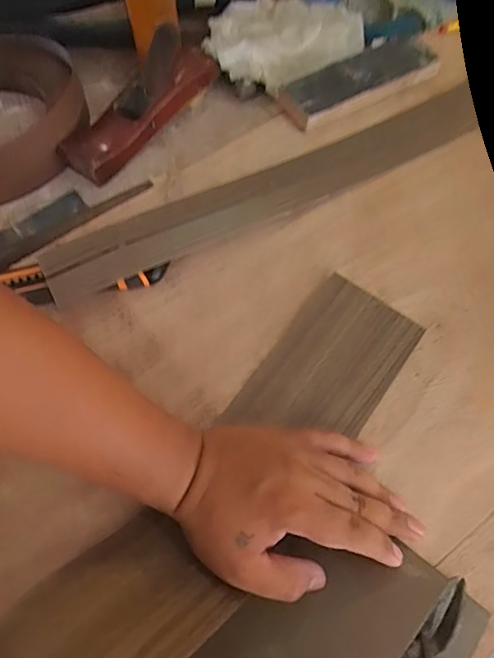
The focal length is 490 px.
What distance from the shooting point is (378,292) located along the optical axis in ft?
1.39

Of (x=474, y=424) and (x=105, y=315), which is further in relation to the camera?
(x=105, y=315)

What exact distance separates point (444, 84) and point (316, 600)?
0.52 metres

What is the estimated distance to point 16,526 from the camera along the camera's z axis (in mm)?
348

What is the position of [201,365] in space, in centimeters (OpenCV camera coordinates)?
(-3.7, 3.0, 40.4)

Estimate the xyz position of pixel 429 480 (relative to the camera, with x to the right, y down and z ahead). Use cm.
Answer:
(13.1, 10.9, 35.3)

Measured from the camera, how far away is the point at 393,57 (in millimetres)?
534

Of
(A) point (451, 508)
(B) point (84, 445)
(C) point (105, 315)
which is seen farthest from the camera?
(C) point (105, 315)

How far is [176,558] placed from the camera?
1.014ft

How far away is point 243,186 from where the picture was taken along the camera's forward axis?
471mm

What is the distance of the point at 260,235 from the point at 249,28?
271 mm

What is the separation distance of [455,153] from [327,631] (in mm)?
438

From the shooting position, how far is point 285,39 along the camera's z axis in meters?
0.54

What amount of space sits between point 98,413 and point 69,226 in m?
0.25

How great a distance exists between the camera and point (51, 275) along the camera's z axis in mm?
408

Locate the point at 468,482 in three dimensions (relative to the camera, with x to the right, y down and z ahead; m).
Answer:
(0.158, 0.110, 0.353)

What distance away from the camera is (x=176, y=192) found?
472mm

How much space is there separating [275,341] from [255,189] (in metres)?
0.15

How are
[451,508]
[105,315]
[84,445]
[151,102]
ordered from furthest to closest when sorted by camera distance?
[151,102] → [105,315] → [451,508] → [84,445]

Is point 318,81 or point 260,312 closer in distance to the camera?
point 260,312

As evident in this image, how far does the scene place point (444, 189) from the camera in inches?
18.59

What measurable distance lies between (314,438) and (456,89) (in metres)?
0.43

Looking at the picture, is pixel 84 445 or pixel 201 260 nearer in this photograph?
pixel 84 445
